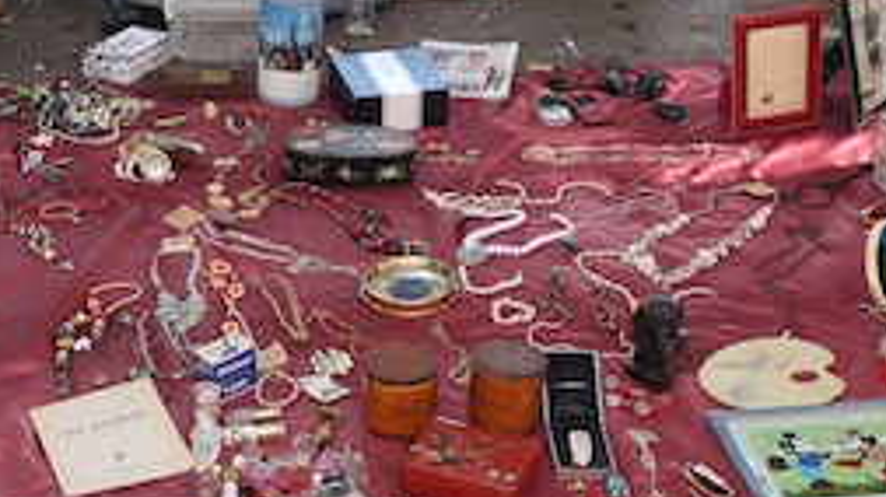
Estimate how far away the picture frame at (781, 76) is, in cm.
450.0
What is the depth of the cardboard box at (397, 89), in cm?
457.0
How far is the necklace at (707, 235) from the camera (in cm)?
398.8
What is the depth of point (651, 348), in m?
3.438
